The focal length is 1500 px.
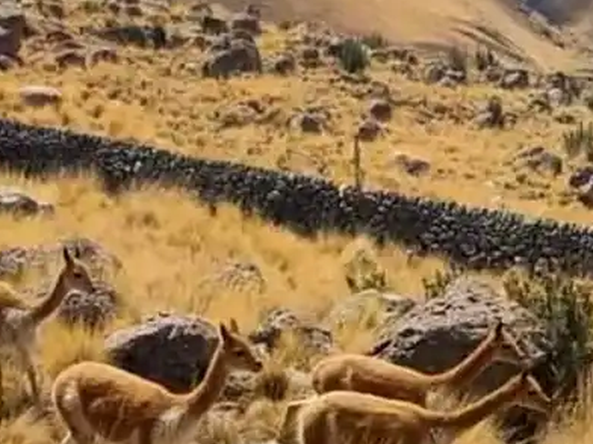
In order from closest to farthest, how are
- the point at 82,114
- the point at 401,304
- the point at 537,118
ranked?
the point at 401,304
the point at 82,114
the point at 537,118

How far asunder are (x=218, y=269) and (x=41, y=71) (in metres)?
23.1

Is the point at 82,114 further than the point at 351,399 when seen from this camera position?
Yes

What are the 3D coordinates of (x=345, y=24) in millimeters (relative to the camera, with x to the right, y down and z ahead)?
(2506, -9958, 76336)

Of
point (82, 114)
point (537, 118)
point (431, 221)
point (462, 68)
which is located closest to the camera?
point (431, 221)

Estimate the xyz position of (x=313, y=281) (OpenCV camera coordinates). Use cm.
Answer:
(19, 65, 1623)

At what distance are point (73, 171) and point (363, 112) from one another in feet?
50.1

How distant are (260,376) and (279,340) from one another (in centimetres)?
128

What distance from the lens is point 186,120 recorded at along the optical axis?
34.1 metres

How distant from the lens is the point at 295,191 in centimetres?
2213

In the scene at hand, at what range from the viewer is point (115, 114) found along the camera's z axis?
33.4 m

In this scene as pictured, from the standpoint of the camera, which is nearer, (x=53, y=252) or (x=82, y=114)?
(x=53, y=252)

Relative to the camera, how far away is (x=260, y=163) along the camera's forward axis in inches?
1163

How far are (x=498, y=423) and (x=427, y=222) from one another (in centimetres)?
1198

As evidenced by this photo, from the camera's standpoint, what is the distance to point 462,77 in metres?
48.8

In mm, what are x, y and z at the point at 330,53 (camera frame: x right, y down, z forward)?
(1058, -5167, 46358)

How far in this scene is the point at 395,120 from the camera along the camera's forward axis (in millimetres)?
38091

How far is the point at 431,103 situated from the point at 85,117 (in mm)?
11850

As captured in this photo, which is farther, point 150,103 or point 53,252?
point 150,103

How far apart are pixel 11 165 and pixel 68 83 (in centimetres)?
1251

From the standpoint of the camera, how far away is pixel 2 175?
75.8 feet

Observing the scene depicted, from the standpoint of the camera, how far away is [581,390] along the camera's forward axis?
33.0 ft

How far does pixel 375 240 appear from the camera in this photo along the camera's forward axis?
2093cm
